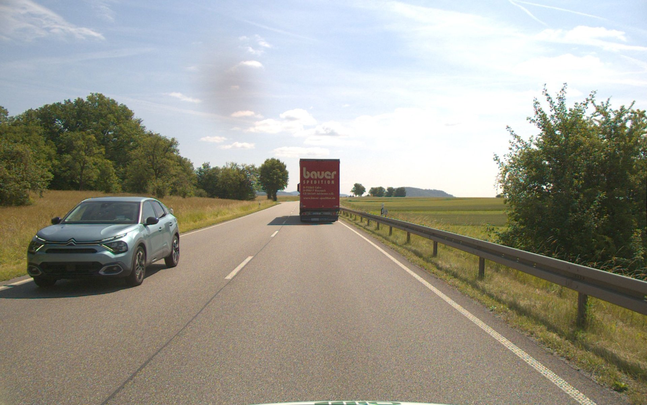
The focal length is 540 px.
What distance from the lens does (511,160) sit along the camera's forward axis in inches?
611

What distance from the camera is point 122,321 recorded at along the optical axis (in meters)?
6.88

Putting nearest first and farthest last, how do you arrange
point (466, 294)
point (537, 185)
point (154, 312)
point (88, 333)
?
point (88, 333), point (154, 312), point (466, 294), point (537, 185)

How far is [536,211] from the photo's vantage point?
16319mm

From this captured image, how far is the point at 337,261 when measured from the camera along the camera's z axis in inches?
542

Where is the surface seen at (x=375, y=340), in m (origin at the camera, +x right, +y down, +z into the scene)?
(0.51, 1.48, 6.00)

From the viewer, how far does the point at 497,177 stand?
17440mm

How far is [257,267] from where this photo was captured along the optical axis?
12.3m

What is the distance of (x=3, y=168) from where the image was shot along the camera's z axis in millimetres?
44443

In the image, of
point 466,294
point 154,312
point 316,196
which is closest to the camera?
point 154,312

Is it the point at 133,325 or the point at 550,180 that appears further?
the point at 550,180

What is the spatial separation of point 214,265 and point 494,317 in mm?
7177

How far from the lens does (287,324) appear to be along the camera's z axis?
266 inches

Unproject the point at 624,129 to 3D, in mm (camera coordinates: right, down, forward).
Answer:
(8429, -1907, 15529)

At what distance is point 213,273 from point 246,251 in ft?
15.3

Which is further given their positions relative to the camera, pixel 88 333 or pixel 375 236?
pixel 375 236

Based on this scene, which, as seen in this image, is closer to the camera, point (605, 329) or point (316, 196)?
point (605, 329)

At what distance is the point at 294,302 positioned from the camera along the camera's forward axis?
322 inches

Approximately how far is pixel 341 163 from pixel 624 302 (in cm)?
2823

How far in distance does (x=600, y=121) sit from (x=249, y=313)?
43.2 feet

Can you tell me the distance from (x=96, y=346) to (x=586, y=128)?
15119 millimetres

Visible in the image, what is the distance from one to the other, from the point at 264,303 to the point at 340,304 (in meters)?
1.15

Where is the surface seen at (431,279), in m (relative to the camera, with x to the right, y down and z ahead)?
(2.00, 1.49, 10.58)
